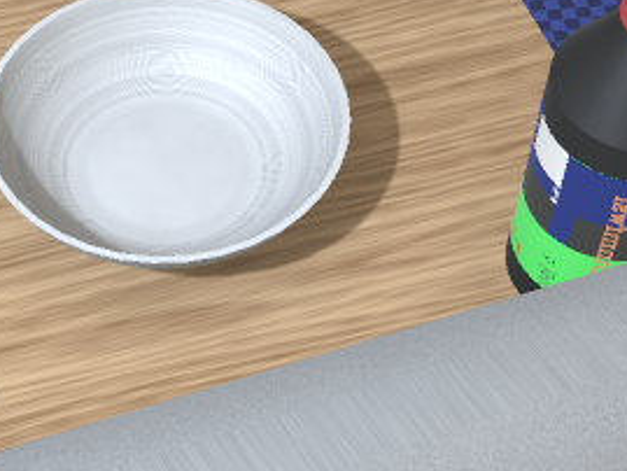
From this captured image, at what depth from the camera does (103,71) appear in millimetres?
728

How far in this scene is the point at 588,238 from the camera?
0.636 m

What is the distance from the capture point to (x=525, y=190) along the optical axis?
656mm

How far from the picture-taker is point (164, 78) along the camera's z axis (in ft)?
2.408

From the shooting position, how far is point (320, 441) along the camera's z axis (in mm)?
295
